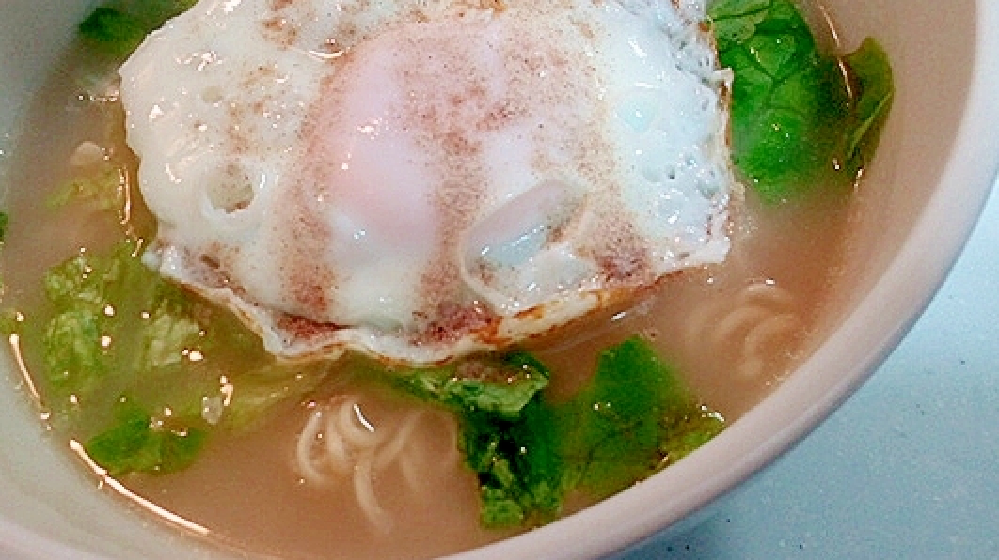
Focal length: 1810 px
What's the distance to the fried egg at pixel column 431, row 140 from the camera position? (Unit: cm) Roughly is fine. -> Roughly 29cm.
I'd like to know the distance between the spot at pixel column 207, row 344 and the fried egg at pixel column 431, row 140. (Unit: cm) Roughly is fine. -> Roughly 5cm.
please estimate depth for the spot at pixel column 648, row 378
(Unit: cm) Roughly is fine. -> Close to 28cm.
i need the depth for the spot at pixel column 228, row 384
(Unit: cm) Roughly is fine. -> Roughly 29cm.
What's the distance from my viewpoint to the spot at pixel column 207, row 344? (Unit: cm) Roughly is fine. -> The camera is 30cm from the spot at pixel column 207, row 344.
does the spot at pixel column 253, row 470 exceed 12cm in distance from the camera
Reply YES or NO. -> YES
